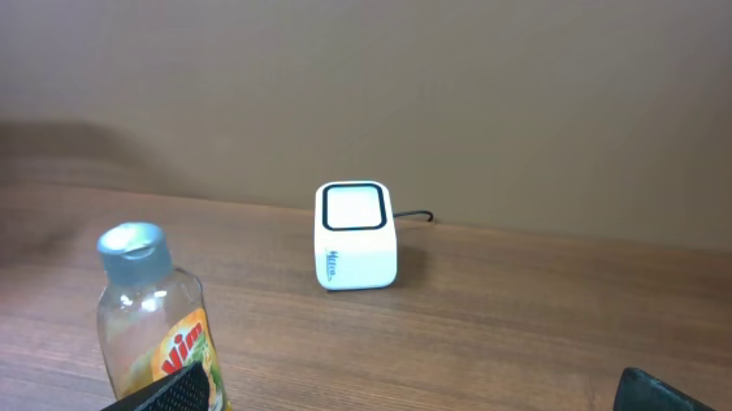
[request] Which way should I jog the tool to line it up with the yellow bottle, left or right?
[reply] Left.
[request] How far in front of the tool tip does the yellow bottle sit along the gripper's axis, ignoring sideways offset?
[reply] 11.3 cm.
